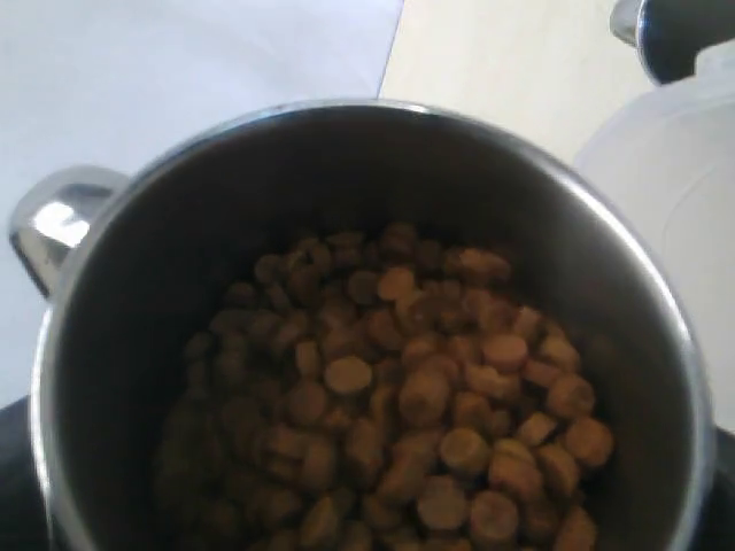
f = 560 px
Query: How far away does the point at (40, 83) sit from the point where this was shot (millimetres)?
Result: 407 mm
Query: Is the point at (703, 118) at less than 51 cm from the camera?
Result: Yes
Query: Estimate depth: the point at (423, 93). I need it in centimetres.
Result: 52.8 cm
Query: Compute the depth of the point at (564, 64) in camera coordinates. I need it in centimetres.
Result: 38.7 cm
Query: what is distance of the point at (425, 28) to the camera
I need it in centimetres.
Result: 53.7 cm
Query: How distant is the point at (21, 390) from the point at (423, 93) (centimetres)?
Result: 42.7 cm
